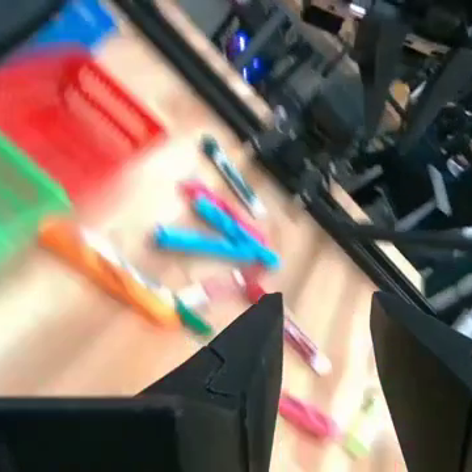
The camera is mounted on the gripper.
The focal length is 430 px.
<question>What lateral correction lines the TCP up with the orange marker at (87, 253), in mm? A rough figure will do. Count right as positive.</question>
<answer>-167</answer>
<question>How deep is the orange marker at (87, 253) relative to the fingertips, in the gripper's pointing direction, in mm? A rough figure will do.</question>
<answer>201</answer>
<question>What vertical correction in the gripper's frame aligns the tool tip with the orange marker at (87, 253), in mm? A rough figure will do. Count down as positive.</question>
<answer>64</answer>
